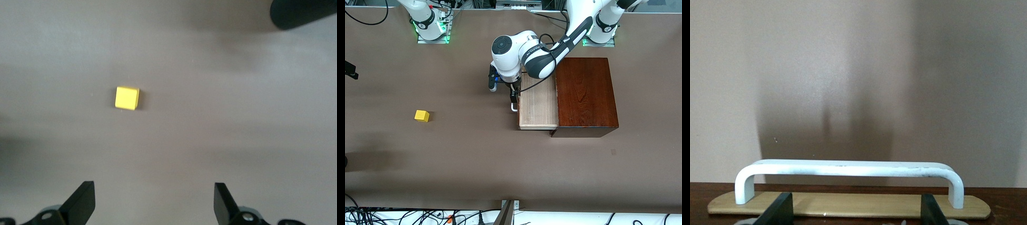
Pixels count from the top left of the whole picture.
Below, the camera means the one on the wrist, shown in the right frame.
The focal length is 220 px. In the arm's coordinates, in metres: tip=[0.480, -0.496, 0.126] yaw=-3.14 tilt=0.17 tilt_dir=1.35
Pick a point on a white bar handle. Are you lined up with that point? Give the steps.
White bar handle: pixel (849, 169)
Where the gripper would land: (857, 199)
Offset right in the image ≈ -0.004 m
Offset up in the image ≈ 0.026 m
Image right, in the arm's axes = (cos(yaw), sin(yaw)) = (cos(-3.14), sin(-3.14)) = (-1.000, -0.002)
Image up, in the arm's axes = (-sin(yaw), cos(yaw)) = (0.002, -1.000)
Move = offset right · image right + offset up · image up = -0.004 · (-1.000, -0.002) + 0.026 · (0.002, -1.000) = (0.004, -0.026) m
Goal = tip + move = (0.480, -0.496) + (0.004, -0.026) = (0.484, -0.522) m
Distance to move = √(0.004² + (-0.026)²) = 0.026 m
Lined up (within 0.02 m)? 0.026 ≥ 0.02, so no
